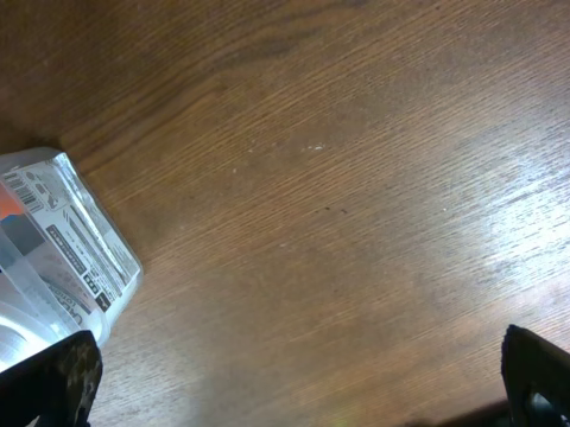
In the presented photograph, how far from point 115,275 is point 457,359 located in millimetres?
255

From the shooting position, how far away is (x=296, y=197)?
256 millimetres

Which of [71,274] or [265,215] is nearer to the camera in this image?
[71,274]

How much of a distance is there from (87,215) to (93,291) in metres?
0.05

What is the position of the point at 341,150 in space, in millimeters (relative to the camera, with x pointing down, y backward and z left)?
(-40, -244, -36)

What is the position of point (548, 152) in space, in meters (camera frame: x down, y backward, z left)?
(-0.038, -0.239, -0.165)

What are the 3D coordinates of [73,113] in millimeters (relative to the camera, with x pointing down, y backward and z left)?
(-64, -244, 135)

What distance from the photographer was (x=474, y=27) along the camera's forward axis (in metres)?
0.22

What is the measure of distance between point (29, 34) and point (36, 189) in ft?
0.33

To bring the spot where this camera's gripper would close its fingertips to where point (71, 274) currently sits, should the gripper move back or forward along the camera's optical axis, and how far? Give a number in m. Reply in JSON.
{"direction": "forward", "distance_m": 0.106}

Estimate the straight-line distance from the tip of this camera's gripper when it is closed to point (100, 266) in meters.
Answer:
0.17

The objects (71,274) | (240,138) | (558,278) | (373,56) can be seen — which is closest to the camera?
(71,274)

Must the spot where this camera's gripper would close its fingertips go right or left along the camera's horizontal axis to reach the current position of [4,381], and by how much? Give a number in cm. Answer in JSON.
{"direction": "left", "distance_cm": 4.8}

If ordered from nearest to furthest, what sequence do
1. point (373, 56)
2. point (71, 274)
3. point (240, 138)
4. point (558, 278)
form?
point (71, 274) < point (373, 56) < point (240, 138) < point (558, 278)

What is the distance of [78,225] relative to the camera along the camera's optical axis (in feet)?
0.73

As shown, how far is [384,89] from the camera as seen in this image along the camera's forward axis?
0.756 ft

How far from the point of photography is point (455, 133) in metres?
0.24

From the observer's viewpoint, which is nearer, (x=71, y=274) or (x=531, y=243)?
(x=71, y=274)

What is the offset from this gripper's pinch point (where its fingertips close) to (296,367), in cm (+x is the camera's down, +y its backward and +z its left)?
(8.7, -21.0, -0.9)

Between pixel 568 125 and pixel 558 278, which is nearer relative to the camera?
pixel 568 125

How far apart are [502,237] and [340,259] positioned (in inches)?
4.35

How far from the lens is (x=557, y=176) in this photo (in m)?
0.24

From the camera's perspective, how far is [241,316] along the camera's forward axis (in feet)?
0.95

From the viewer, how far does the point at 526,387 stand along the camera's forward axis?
0.256 feet

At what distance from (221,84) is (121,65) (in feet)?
0.20

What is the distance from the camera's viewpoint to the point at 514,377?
8.2 centimetres

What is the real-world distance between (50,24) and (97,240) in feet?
0.43
